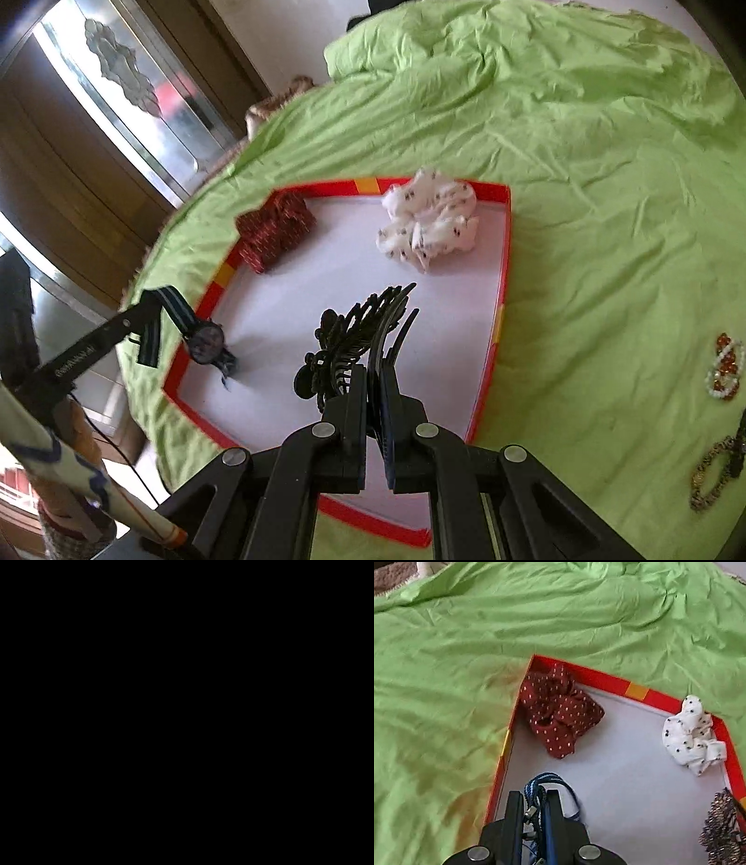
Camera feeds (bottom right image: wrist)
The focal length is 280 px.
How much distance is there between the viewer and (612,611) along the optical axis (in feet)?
1.490

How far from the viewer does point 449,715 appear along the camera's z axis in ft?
0.755

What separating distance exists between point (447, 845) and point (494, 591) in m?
0.385

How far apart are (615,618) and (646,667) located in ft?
0.384

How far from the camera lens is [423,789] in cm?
17.2

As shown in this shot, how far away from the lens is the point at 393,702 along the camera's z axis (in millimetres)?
214

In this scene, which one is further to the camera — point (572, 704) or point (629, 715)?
point (629, 715)

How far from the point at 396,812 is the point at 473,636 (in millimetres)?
223

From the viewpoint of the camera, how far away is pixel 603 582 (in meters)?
0.467

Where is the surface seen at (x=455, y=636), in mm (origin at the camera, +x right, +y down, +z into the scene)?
(-121, -92, 296)

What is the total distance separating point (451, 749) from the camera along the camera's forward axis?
0.209 metres

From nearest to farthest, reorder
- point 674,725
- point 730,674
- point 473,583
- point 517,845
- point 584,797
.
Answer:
point 517,845 < point 584,797 < point 674,725 < point 473,583 < point 730,674

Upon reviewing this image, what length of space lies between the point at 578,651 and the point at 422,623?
0.207 metres

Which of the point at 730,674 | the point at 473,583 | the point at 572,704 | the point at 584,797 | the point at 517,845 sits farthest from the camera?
the point at 730,674

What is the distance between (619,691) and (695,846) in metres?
0.187

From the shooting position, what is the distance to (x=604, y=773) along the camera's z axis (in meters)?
0.239

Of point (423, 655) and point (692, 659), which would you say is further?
point (692, 659)

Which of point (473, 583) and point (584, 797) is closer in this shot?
point (584, 797)

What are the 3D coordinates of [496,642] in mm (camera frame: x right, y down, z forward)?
(-74, -84, 311)

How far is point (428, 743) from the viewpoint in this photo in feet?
0.665

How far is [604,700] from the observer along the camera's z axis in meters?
0.306

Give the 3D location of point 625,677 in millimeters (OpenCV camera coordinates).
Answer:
(89, -48, 361)

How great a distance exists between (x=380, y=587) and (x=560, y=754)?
1.497ft
